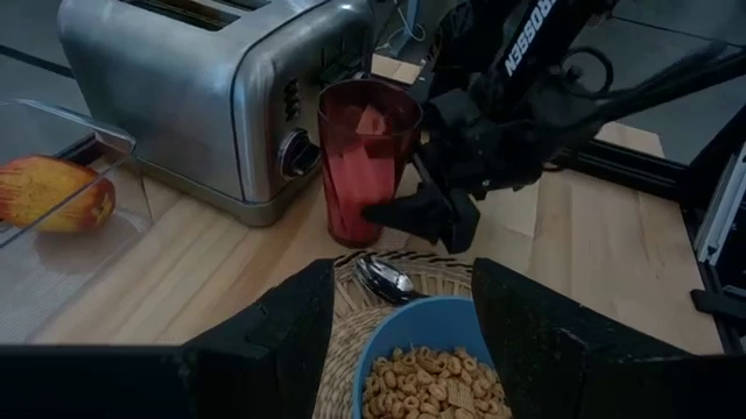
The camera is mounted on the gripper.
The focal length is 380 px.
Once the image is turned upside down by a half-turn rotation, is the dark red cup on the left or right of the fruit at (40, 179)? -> Left
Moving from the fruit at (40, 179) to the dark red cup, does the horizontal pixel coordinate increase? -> Yes
